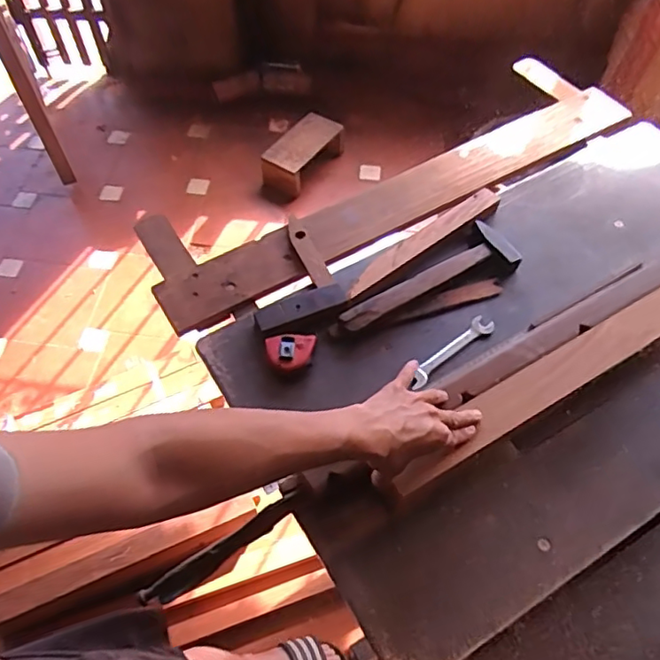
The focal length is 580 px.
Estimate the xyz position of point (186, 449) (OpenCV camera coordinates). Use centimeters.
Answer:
(-10.3, 8.6, 40.4)

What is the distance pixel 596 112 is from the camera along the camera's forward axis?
42.27 inches

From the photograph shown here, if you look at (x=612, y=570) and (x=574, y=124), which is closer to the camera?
(x=612, y=570)

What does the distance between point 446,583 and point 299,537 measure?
78.1 centimetres

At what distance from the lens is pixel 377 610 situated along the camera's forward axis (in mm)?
614

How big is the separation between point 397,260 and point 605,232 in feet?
1.109

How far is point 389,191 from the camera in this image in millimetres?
938

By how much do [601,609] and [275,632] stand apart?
2.844ft

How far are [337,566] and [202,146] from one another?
177.8cm

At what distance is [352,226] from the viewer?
0.907m

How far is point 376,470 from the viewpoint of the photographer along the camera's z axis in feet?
2.080

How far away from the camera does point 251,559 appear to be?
132.4cm

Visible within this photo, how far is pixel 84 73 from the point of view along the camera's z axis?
222.1 centimetres

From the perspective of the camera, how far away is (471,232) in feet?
2.935

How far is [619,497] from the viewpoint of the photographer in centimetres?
67.4

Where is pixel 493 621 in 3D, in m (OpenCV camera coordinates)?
(0.172, 0.307, 0.606)

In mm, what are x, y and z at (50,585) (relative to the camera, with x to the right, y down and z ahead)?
(-591, 540, 1172)

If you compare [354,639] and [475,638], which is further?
[354,639]

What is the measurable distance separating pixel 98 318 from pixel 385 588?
4.455ft

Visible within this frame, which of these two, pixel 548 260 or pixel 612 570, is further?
pixel 548 260

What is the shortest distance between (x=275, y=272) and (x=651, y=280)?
0.517m

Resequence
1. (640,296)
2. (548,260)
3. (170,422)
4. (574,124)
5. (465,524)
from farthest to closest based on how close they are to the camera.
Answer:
(574,124)
(548,260)
(640,296)
(465,524)
(170,422)

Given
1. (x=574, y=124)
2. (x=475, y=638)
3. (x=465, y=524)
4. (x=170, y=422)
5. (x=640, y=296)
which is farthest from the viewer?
(x=574, y=124)
